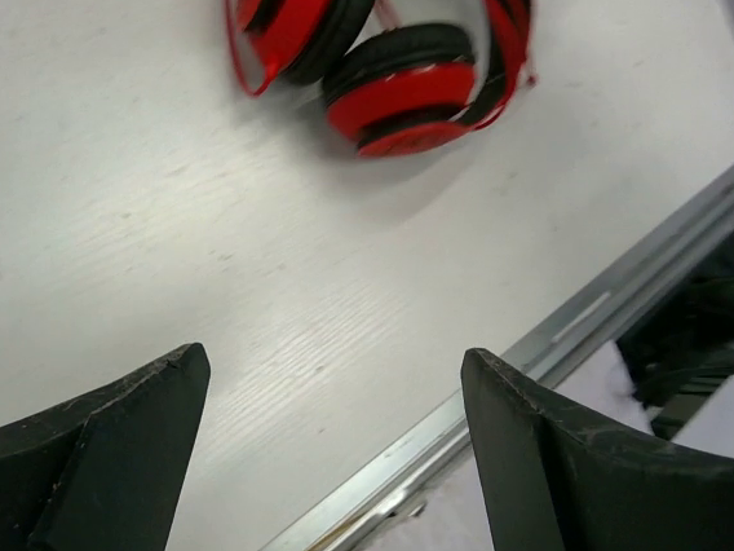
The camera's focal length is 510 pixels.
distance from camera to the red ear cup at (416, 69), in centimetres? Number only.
24.8
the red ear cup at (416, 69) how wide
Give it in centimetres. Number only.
4.0
